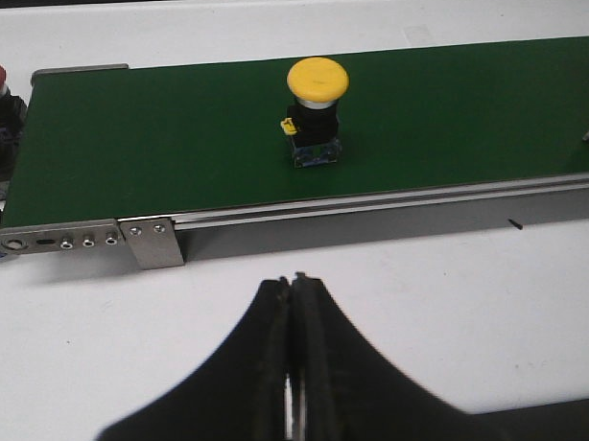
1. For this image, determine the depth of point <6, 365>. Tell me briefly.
About 32.8 centimeters.
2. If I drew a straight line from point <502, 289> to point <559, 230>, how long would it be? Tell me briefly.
It's about 8.2 centimeters.
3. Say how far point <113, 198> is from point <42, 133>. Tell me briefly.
Around 8.7 centimeters.
